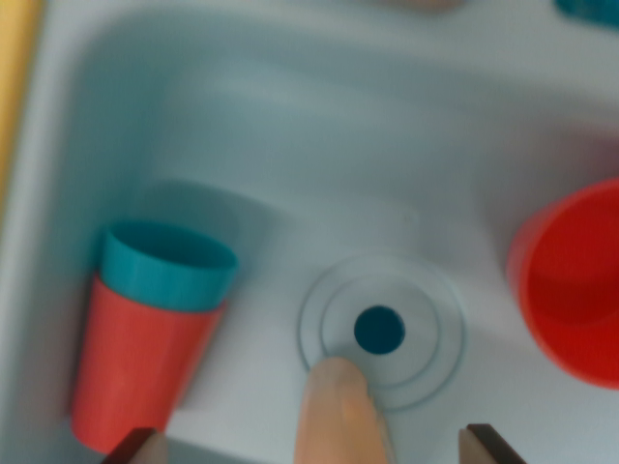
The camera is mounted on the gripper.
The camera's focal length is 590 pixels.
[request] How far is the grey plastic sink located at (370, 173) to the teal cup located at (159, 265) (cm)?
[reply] Measured in 3D, the distance from the grey plastic sink located at (370, 173) to the teal cup located at (159, 265) is 7.9 centimetres.
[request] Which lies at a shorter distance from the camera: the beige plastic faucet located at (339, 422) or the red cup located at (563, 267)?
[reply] Comparing the beige plastic faucet located at (339, 422) and the red cup located at (563, 267), the smaller distance from the camera belongs to the beige plastic faucet.
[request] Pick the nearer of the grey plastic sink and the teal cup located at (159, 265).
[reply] Of the grey plastic sink and the teal cup located at (159, 265), the lower depth value goes to the teal cup.
